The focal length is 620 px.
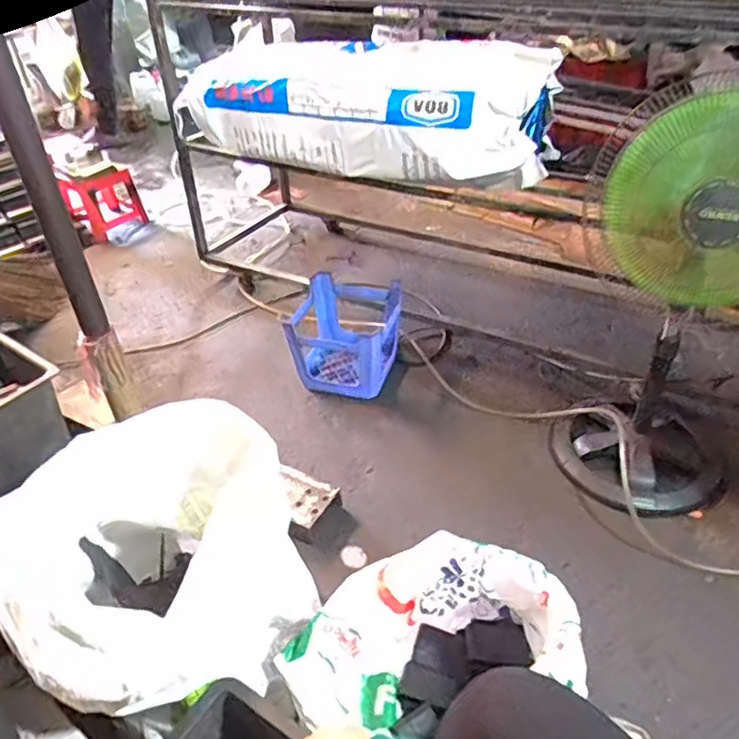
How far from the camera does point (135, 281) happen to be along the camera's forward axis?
237.4 cm

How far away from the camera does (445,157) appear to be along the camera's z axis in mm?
1538

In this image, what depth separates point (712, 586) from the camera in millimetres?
1278

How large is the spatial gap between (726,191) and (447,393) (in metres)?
0.896

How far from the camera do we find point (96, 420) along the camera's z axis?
169.8cm

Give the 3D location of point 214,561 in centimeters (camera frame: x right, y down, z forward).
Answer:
(-20.4, 25.2, 81.0)

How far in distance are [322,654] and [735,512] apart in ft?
3.451

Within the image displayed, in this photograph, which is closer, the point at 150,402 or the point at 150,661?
the point at 150,661

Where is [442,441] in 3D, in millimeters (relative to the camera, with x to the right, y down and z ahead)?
(202, 198, 1702)

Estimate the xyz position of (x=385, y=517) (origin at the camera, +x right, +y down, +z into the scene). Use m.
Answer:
(0.040, 0.362, 1.507)

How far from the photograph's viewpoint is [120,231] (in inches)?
105.49

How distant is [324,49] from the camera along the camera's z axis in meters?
1.705

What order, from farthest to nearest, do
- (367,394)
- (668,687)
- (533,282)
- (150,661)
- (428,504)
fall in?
(533,282), (367,394), (428,504), (668,687), (150,661)

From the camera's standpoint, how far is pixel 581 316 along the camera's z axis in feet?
7.090

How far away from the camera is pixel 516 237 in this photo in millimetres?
2553

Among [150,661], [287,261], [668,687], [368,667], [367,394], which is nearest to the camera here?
[150,661]

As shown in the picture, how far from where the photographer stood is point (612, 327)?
84.15 inches

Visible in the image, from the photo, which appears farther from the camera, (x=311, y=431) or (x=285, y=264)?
(x=285, y=264)

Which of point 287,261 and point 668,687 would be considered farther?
point 287,261

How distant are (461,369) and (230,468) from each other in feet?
3.749

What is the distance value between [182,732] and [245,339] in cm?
135.7

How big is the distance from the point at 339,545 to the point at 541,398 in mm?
783

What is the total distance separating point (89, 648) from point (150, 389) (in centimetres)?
135.6
